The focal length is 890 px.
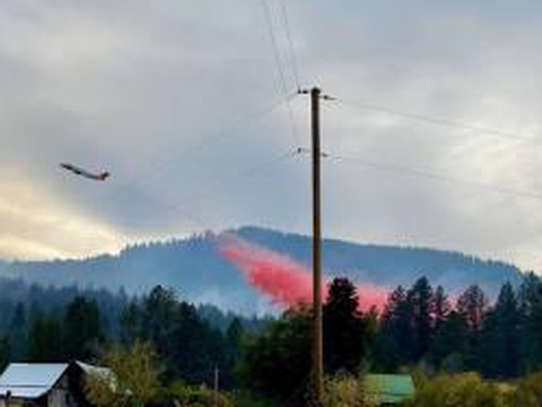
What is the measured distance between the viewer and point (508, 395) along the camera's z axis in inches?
2069

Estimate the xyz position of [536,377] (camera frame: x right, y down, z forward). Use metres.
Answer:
(12.93, 8.62, 45.33)

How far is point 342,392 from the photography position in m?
46.7

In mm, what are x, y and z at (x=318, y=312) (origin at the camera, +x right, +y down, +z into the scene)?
(1373, 3228, 26433)

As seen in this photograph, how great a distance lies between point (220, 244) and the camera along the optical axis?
45677 millimetres

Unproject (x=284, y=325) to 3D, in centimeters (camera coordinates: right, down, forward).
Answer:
(108, 1096, 7976)

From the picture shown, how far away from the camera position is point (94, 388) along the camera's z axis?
247ft

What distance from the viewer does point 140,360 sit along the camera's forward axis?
76.8m

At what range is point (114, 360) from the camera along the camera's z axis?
253 ft

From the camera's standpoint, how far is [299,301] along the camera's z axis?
263ft

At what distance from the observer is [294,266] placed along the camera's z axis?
34.0 metres

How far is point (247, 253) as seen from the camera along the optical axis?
3941 cm
